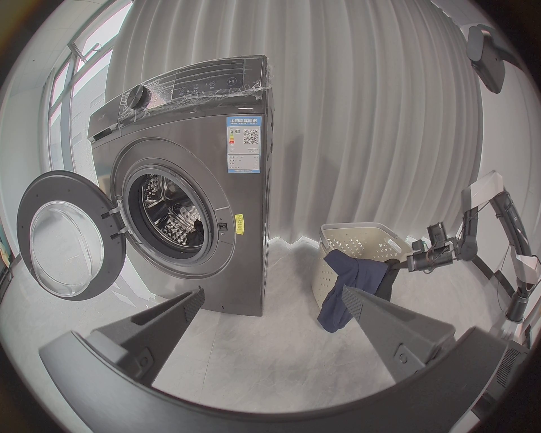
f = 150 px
Quick check: how far is point <230, 167> from point <399, 228> (inches)? The distance is about 56.6 inches.
Quick check: how far is point <155, 248> from point <251, 219> (inches)? The distance is about 15.3 inches.
Quick check: how far is point <381, 245> from point <363, 141> (inches)? The distance is about 23.8 inches.
Point <155, 248> — depth (inches)? Approximately 16.9 inches.
Need the closer of point <398, 211> and point <399, 228> to the camera. The closer one is point <398, 211>.
Can you tell how far point <251, 219> is from the camera (inches)? 13.3 inches, roughly.
